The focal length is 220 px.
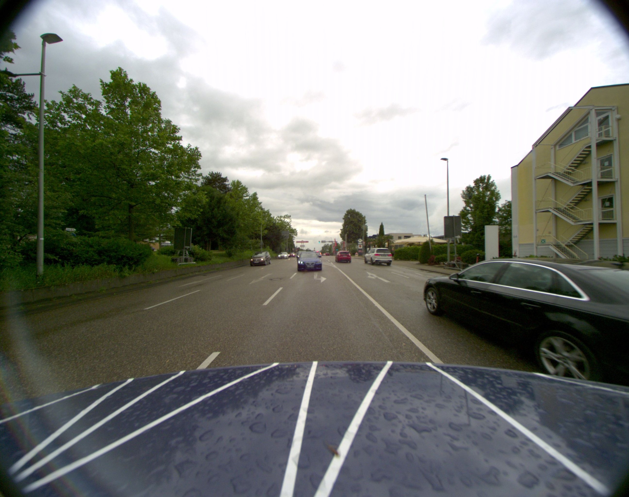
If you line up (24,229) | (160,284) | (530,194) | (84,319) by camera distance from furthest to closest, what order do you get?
(530,194) → (160,284) → (24,229) → (84,319)

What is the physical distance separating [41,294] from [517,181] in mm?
37198

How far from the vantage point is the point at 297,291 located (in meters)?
9.11

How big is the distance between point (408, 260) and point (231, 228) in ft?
74.2

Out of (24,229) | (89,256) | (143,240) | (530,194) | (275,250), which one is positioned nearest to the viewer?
(24,229)

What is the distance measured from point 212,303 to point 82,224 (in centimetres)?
4223

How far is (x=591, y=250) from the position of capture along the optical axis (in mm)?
18316

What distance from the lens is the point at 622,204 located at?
16.5m

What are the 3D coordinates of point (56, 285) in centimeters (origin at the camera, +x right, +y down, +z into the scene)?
(-902, 120, 768)

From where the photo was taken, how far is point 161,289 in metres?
11.0

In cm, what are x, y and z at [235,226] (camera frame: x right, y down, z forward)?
(-842, -257, 2324)

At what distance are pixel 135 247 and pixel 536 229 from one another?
3157cm

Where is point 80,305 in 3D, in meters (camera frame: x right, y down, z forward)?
(-8.23, 1.92, 7.72)

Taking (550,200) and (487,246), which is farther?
(550,200)

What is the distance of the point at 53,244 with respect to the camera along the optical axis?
8227mm

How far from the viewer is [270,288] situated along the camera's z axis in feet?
32.5

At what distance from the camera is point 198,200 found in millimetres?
14377

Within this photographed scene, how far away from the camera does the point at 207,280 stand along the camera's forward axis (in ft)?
45.0

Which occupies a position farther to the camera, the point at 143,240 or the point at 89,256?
the point at 143,240

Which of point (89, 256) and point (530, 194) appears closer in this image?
point (89, 256)

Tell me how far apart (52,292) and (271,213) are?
3672cm

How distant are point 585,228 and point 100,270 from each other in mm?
32206

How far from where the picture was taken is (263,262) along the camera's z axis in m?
24.4
